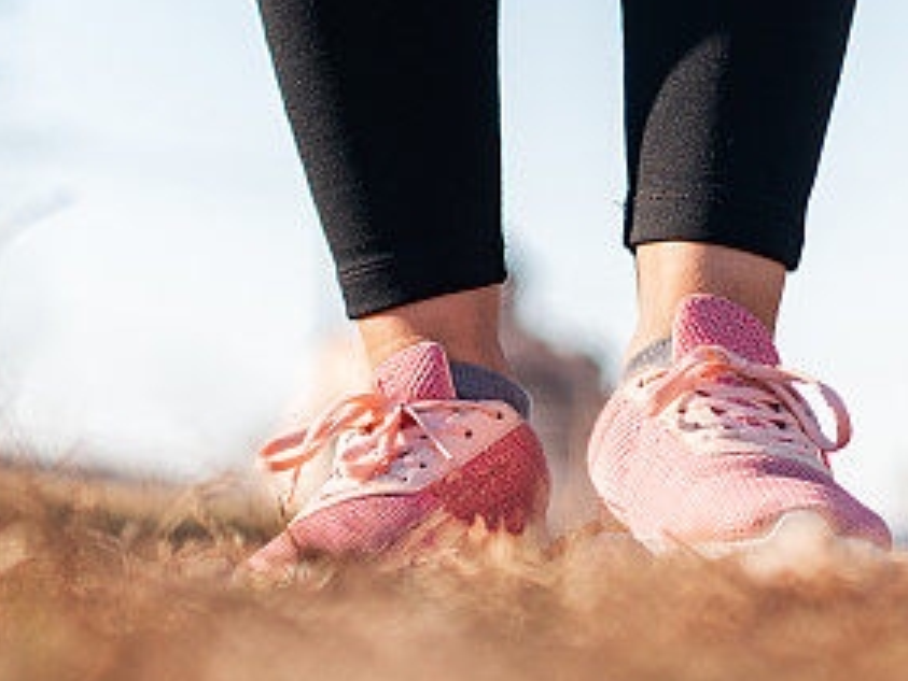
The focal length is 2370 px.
pixel (379,472) / the pink sneaker at (408,469) distance	11 mm
the mesh shoe upper at (722,440) / pixel (389,24) distance	238 mm
pixel (790,53) / pixel (689,259) distance	102 mm
the mesh shoe upper at (722,440) distance from lens	915 mm
viewer distance to the pink sneaker at (408,469)	934 mm
